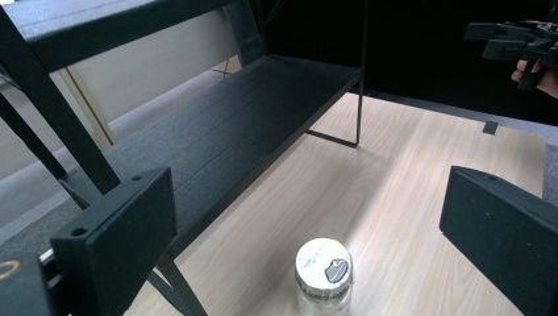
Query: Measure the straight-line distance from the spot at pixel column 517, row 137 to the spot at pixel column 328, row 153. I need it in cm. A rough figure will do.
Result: ~35 centimetres
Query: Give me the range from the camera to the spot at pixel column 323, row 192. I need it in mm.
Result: 468 millimetres from the camera.
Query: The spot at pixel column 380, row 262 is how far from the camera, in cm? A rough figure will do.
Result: 36 centimetres or so.
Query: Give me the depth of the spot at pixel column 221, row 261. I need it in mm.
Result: The camera is 389 millimetres from the spot at pixel column 221, row 261.
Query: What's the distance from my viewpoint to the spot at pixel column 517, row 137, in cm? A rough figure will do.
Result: 53 centimetres from the camera.
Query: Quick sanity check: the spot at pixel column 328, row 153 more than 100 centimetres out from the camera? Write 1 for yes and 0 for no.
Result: 0
